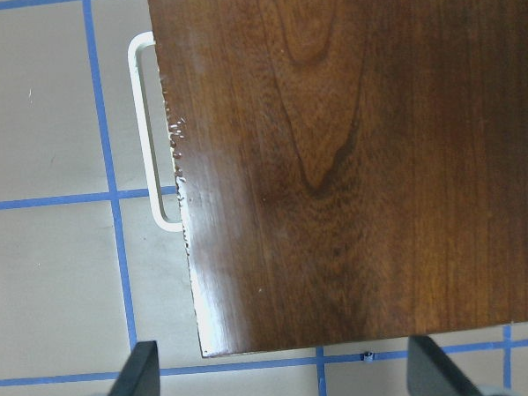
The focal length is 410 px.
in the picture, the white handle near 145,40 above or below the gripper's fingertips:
above
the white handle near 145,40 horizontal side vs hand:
left
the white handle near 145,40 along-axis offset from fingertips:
0.19 meters
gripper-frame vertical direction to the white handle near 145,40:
up
